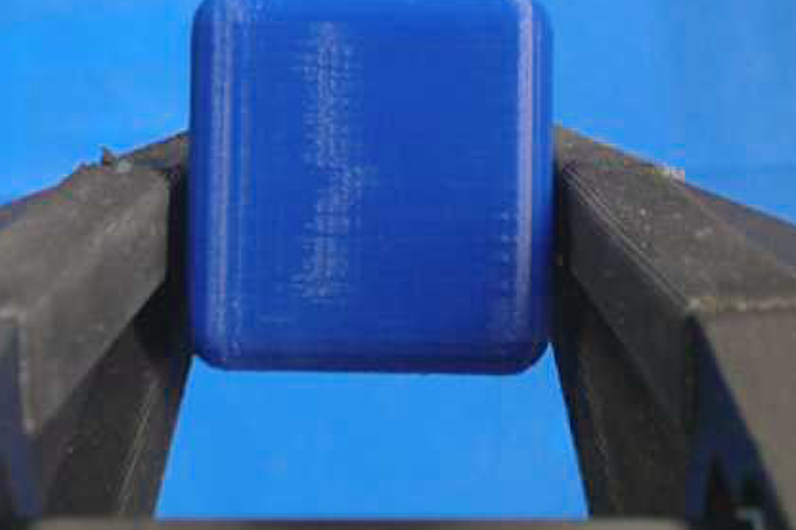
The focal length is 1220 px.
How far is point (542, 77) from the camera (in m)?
0.132
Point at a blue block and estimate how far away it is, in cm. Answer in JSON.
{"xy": [372, 190], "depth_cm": 13.1}
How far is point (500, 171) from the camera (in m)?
0.130
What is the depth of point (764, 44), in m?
0.406
